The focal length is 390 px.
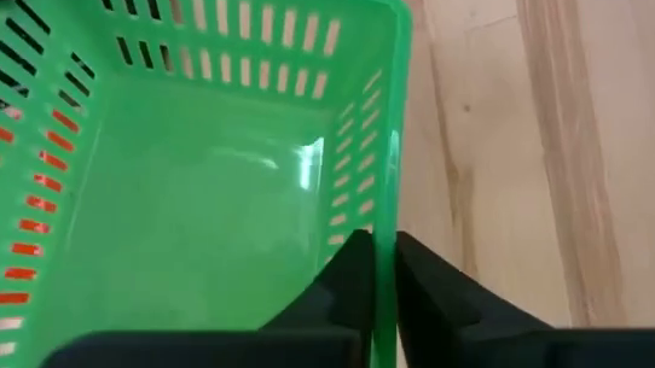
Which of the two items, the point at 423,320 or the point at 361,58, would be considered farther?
the point at 361,58

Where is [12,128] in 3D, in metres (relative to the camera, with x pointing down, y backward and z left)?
(-0.019, -0.136, 0.106)

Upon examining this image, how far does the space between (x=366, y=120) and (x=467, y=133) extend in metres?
0.085

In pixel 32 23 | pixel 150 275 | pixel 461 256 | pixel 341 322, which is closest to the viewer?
pixel 341 322

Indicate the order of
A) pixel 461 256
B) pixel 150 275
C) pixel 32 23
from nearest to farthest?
1. pixel 32 23
2. pixel 150 275
3. pixel 461 256

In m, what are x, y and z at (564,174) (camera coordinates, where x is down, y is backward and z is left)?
(-0.005, -0.175, -0.110)

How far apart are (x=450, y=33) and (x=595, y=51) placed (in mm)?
70

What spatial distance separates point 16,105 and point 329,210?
11.7cm

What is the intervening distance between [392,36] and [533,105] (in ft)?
0.341

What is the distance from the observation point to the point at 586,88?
174 mm

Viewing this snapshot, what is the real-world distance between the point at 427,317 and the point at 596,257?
14.0cm

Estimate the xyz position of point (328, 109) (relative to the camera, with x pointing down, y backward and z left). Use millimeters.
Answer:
(-35, -182, 0)

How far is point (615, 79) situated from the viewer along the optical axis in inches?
6.65

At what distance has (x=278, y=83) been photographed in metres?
0.173

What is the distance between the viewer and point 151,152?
176mm

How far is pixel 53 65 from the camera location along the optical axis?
0.486ft

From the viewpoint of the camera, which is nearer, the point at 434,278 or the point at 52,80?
the point at 434,278

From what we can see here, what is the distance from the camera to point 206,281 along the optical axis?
16.7 cm

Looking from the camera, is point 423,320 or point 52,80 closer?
point 423,320

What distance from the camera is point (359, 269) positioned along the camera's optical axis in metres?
0.079

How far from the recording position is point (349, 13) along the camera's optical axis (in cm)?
12.8

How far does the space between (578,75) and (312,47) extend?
4.95 inches

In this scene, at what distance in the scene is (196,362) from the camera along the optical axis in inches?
1.43
